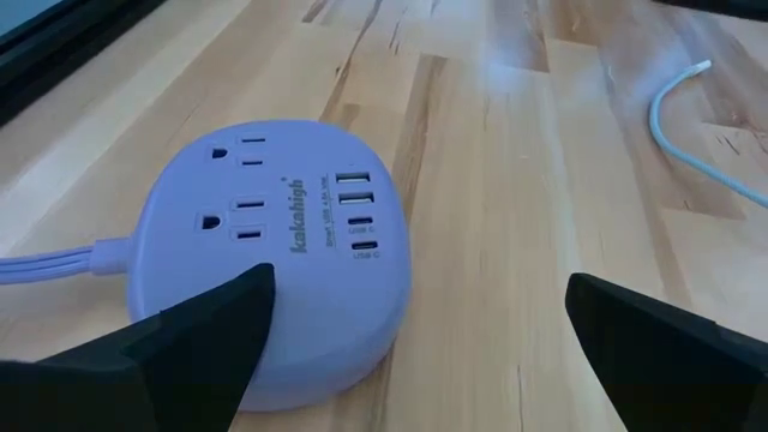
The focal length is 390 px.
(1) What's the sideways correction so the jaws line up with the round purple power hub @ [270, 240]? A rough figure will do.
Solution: Left: 46mm
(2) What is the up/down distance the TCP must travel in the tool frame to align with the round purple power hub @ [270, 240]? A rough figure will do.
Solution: Up: 8mm
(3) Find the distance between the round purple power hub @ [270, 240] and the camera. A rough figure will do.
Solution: 121mm
